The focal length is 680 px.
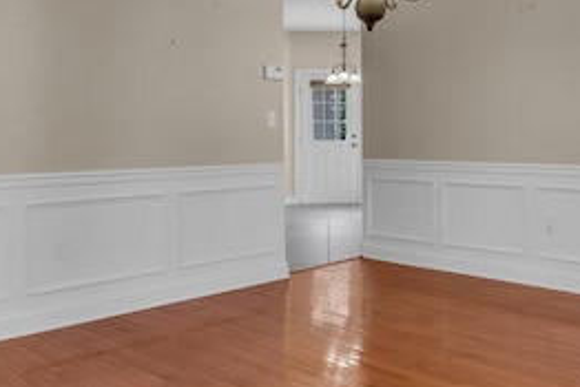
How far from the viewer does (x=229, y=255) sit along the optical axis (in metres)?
5.14

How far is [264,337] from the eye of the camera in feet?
13.0

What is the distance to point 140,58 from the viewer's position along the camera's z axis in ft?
15.1

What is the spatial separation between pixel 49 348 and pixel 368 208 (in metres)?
3.11

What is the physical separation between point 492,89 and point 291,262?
2.29 m

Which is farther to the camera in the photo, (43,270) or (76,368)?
(43,270)

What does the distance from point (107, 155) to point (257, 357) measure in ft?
5.55

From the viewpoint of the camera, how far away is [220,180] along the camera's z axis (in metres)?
5.06

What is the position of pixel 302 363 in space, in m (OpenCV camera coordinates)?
(0.08, 0.83, 3.49)

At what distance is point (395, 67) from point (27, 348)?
3654 mm

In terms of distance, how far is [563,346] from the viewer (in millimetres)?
3623

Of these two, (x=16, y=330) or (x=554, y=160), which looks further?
(x=554, y=160)

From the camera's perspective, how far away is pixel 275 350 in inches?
146

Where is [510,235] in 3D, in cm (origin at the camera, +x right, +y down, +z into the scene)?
(171, 32, 517)

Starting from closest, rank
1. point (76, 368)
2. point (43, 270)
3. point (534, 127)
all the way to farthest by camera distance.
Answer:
1. point (76, 368)
2. point (43, 270)
3. point (534, 127)

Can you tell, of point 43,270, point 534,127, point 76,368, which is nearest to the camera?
point 76,368

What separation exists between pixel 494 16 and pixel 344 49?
5.29 meters

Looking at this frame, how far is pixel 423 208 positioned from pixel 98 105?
2.80 metres

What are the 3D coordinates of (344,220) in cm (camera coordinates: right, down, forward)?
(72, 32, 870)

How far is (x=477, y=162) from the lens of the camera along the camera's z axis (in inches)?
211

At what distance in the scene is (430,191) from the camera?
5.73 m

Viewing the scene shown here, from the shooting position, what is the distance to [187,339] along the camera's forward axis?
13.0ft
